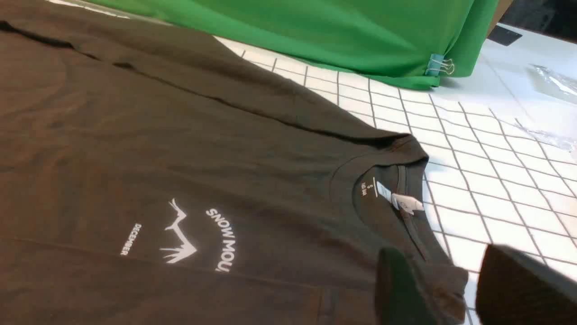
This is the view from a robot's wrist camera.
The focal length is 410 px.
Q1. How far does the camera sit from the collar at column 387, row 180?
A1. 0.420 m.

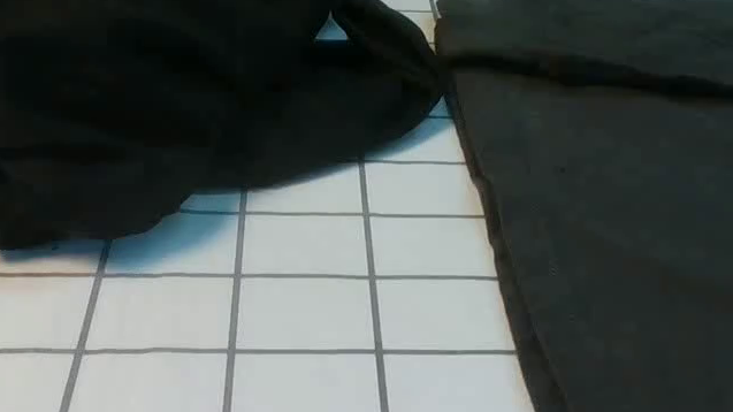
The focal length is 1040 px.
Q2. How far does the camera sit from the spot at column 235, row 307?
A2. 0.347 m.

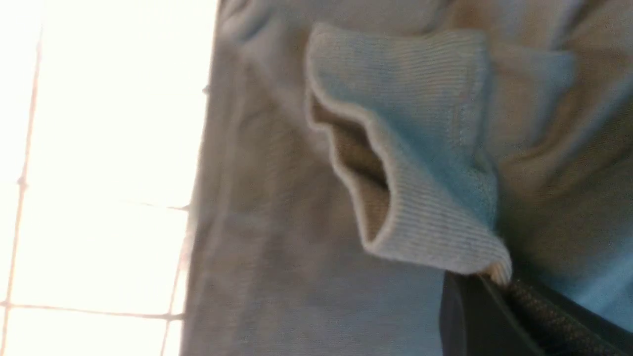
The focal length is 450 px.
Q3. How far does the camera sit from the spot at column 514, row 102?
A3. 0.132 m.

